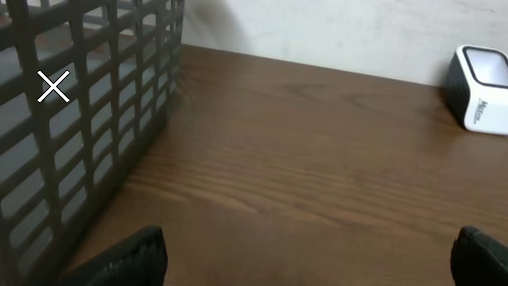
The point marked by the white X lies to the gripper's left.
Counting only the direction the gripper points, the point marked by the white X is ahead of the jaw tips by 10.0cm.
